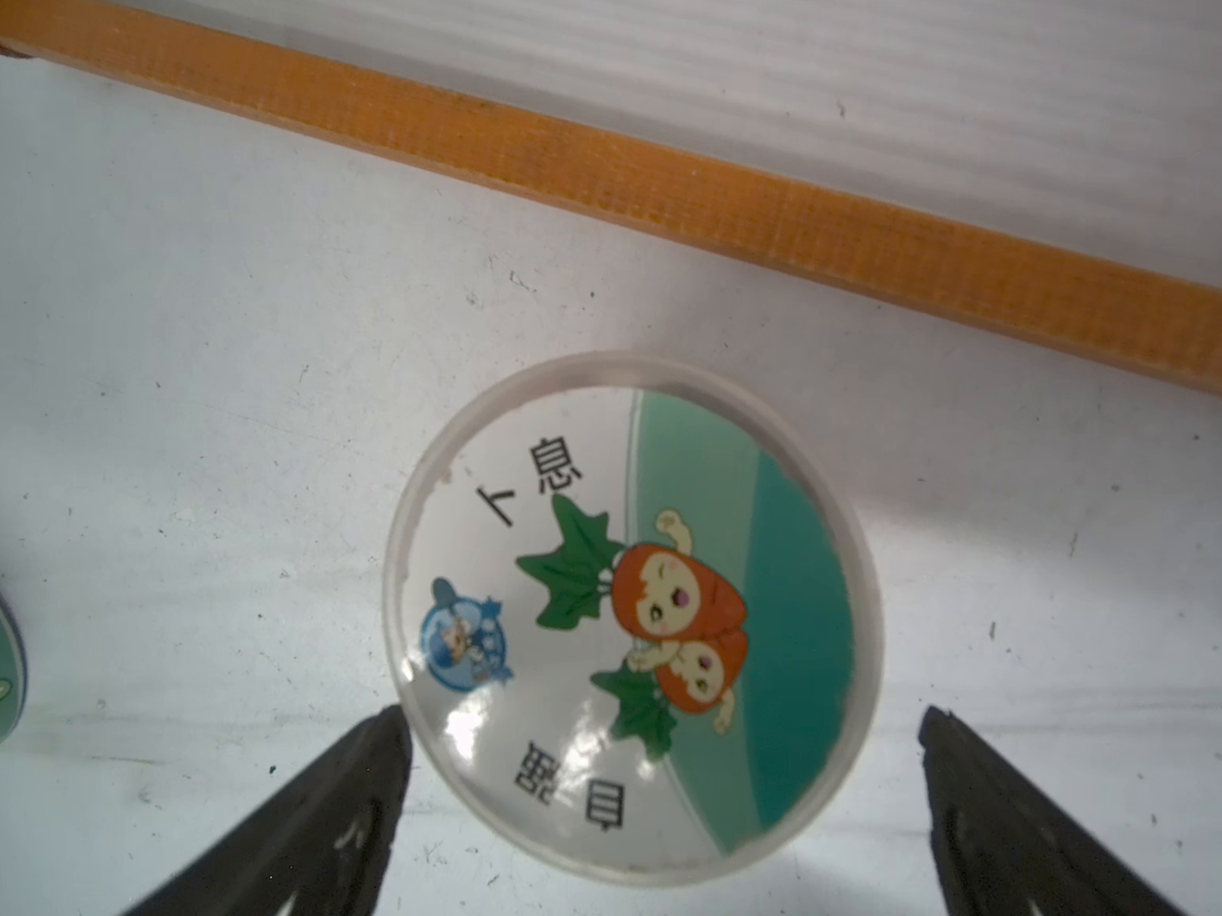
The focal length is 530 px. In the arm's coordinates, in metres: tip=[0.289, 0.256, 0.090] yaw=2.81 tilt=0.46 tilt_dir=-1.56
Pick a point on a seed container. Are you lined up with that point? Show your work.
Seed container: at (628, 618)
Where the gripper would land: (663, 745)
Error right in the picture ≈ -0.004 m
Error up in the picture ≈ 0.024 m
Picture right, in the arm's axes = (cos(yaw), sin(yaw)) = (cos(2.81), sin(2.81)) = (-0.946, 0.326)
Picture up, in the arm's axes = (-sin(yaw), cos(yaw)) = (-0.326, -0.946)
Move = error right * picture right + error up * picture up = -0.004 * (-0.946, 0.326) + 0.024 * (-0.326, -0.946) = (-0.004, -0.024) m
Target = tip + move = (0.289, 0.256) + (-0.004, -0.024) = (0.285, 0.232) m
Distance to move = sqrt((-0.004)^2 + (-0.024)^2) = 0.024 m
Lined up (within 0.02 m)? 0.024 >= 0.02, so no
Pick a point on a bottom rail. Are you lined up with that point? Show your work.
Bottom rail: at (743, 208)
Where the gripper would land: (663, 745)
Error right in the picture ≈ 0.012 m
Error up in the picture ≈ 0.109 m
Picture right, in the arm's axes = (cos(yaw), sin(yaw)) = (cos(2.81), sin(2.81)) = (-0.946, 0.326)
Picture up, in the arm's axes = (-sin(yaw), cos(yaw)) = (-0.326, -0.946)
Move = error right * picture right + error up * picture up = 0.012 * (-0.946, 0.326) + 0.109 * (-0.326, -0.946) = (-0.047, -0.099) m
Target = tip + move = (0.289, 0.256) + (-0.047, -0.099) = (0.242, 0.157) m
Distance to move = sqrt((-0.047)^2 + (-0.099)^2) = 0.110 m
Lined up (within 0.02 m)? 0.110 >= 0.02, so no
